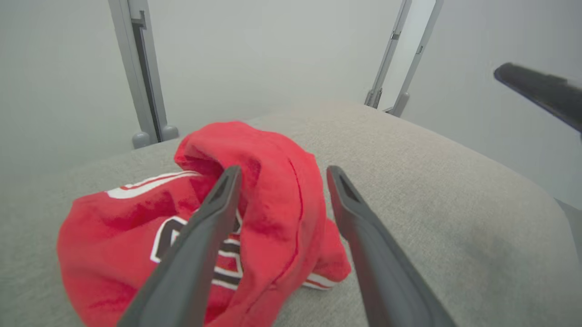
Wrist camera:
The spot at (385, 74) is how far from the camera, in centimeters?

109.4 centimeters.

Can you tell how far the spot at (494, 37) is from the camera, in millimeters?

706 millimeters, roughly.

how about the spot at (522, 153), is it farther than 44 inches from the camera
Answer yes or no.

No.

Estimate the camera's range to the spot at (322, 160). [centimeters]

Somewhere near 29.3 centimeters.

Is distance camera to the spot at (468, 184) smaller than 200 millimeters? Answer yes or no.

No.

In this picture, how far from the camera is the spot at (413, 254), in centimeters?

Somewhere near 20.1 centimeters.

